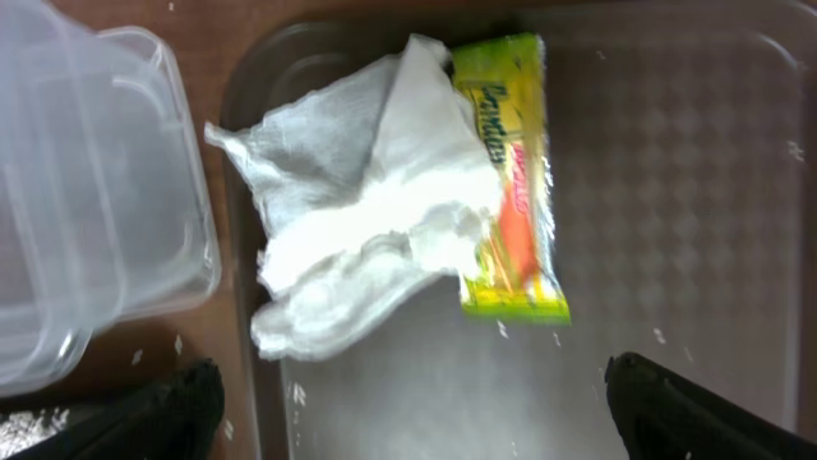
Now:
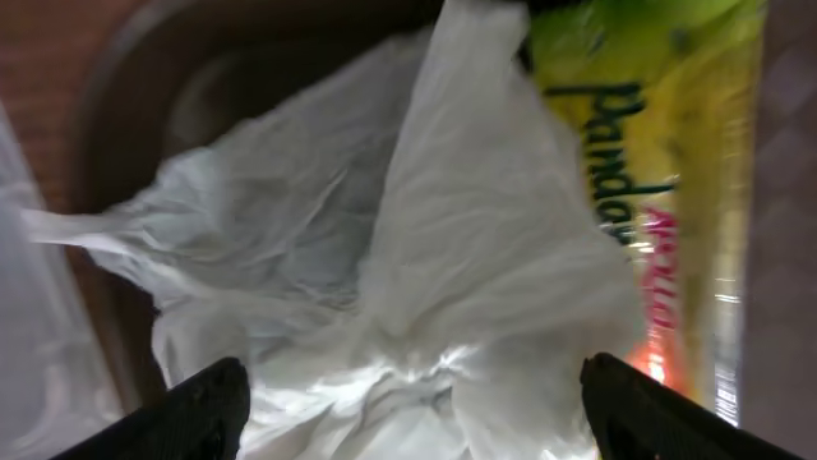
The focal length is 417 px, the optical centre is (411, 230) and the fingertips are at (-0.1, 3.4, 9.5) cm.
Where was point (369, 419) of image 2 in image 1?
[365, 257]
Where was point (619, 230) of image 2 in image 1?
[497, 154]
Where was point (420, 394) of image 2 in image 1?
[390, 239]
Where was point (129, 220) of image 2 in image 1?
[247, 140]
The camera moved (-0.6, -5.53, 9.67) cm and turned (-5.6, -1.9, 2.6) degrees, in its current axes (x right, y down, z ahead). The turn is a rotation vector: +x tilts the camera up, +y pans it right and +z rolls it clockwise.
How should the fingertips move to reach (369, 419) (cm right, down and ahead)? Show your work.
Match in image 1: (365, 257)
Lens distortion: small
With the camera's turn undone = (365, 257) rotated by (5.6, 1.9, -2.6) degrees = (379, 218)
Shift in y = 218 − 419 = -201 px
Pixels from centre = 218 − 230 = -12 px
Depth = (focal length × move down − pixels from centre × move ahead) / shift = (417 × (-5.53) − (-12) × 9.67) / (-201) = (-2306.01 − (-116.04)) / (-201) = -2189.97 / (-201) = 10.9 cm
Right of the camera = (x − centre x) × depth / focal length = (369 − 411) × 10.9 / 417 = -1.1 cm
Down from the camera = (y − centre y) × depth / focal length = (419 − 230) × 10.9 / 417 = 4.9 cm
Offset = (right, down, depth) − fingertips = (-1.1, 4.9, 10.9) − (-0.1, 3.4, 9.5) = (-1.0, 1.5, 1.4) cm
Between the fingers? no
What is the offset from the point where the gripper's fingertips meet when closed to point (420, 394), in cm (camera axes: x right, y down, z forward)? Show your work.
Match in image 1: (390, 239)
Lens distortion: small
With the camera's turn undone = (390, 239) rotated by (5.6, 1.9, -2.6) degrees = (403, 199)
Shift in y = 199 − 394 = -195 px
Pixels from centre = 199 − 230 = -31 px
Depth = (focal length × move down − pixels from centre × move ahead) / shift = (417 × (-5.53) − (-31) × 9.67) / (-195) = (-2306.01 − (-299.77)) / (-195) = -2006.24 / (-195) = 10.3 cm
Right of the camera = (x − centre x) × depth / focal length = (420 − 411) × 10.3 / 417 = 0.2 cm
Down from the camera = (y − centre y) × depth / focal length = (394 − 230) × 10.3 / 417 = 4.1 cm
Offset = (right, down, depth) − fingertips = (0.2, 4.1, 10.3) − (-0.1, 3.4, 9.5) = (0.3, 0.7, 0.8) cm
Between the fingers? yes
